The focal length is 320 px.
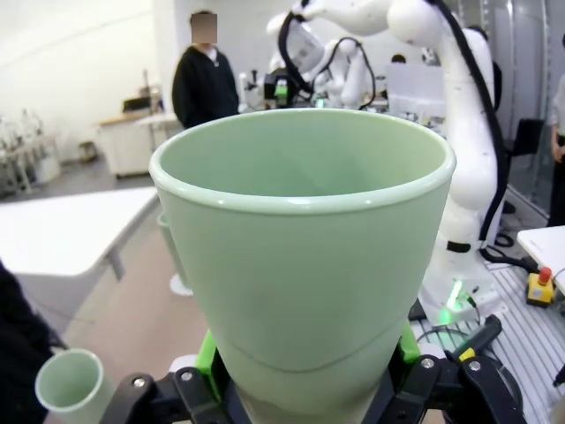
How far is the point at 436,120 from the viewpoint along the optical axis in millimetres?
1934

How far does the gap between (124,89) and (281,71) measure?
450.7 cm

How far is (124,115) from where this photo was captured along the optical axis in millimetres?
3907

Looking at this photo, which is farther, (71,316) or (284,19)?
(71,316)

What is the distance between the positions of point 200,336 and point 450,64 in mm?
673

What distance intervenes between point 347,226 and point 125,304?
0.665 meters

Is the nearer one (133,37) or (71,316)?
(71,316)

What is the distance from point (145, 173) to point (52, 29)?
3.197 m

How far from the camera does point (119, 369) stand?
1.475 feet

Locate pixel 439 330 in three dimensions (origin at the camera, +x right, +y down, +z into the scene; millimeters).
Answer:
(368, 265, 661)

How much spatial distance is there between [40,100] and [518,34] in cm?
696.4

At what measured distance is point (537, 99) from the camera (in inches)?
95.12

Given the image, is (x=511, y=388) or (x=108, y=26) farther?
(x=108, y=26)

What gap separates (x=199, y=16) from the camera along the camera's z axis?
1917mm

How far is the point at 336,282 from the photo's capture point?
0.208 ft

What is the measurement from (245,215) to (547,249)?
1.084m

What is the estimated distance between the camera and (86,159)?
15.740ft

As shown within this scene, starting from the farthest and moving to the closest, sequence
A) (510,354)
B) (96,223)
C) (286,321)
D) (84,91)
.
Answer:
1. (84,91)
2. (96,223)
3. (510,354)
4. (286,321)

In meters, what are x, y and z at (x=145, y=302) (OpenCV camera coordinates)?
(-0.282, 0.175, 0.607)

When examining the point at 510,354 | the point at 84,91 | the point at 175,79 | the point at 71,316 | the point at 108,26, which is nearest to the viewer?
the point at 510,354

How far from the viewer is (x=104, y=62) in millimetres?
4011

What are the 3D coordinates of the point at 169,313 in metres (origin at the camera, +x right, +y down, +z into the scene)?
(-0.218, 0.184, 0.577)

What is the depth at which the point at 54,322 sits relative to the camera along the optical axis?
1.614 m
